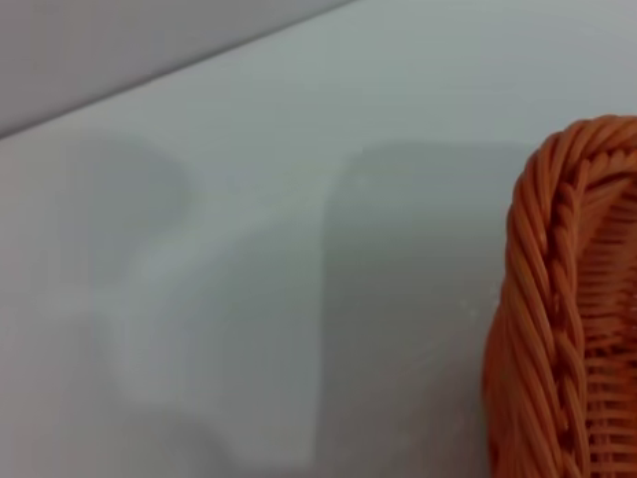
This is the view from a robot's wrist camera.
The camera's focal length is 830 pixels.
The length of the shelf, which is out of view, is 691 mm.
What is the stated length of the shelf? The stated length of the shelf is 691 mm.
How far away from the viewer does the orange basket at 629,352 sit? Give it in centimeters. 28.6 cm.
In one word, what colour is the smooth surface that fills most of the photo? White
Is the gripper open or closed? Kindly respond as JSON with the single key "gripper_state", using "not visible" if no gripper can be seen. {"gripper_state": "not visible"}
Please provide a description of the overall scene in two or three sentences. An orange woven basket with a braided rim is partly visible at the right edge of the photo. The rest of the view is a plain, pale surface marked by soft shadows. A thin diagonal line crosses the upper left corner, with a greyish area beyond it.
